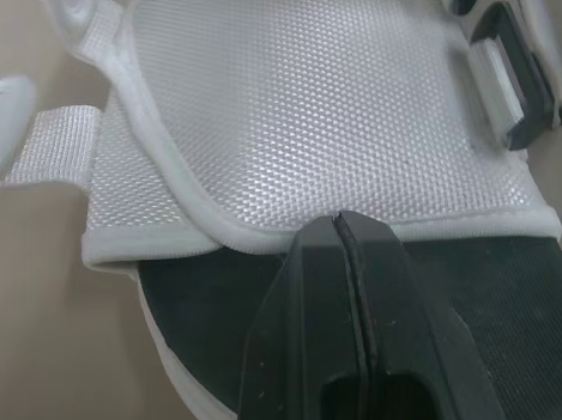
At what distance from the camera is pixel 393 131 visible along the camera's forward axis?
0.362 ft

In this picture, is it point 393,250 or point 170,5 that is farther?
point 170,5

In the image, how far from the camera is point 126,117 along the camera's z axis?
4.58 inches

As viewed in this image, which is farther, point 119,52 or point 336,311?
point 119,52

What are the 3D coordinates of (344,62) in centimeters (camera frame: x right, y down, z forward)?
(1.6, -3.7, 11.9)

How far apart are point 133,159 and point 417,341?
0.08m

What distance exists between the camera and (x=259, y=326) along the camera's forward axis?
0.216 feet

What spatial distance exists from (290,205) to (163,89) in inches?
1.81

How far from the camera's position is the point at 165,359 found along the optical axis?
0.10 meters

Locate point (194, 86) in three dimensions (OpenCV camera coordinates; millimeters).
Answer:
(-21, -30, 117)

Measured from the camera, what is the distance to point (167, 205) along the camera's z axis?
4.09 inches

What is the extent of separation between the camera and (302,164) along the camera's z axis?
10.4cm

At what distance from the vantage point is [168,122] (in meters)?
0.11

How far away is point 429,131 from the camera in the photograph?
112 mm

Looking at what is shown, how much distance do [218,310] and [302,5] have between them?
0.275ft

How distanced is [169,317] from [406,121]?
7.0 cm

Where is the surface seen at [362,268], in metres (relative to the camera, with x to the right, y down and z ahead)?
(0.012, 0.009, 0.069)

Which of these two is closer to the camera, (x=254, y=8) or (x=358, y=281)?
(x=358, y=281)

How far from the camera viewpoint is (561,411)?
88 millimetres

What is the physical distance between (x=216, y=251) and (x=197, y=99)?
1.50 inches

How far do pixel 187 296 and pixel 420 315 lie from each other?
5.3cm
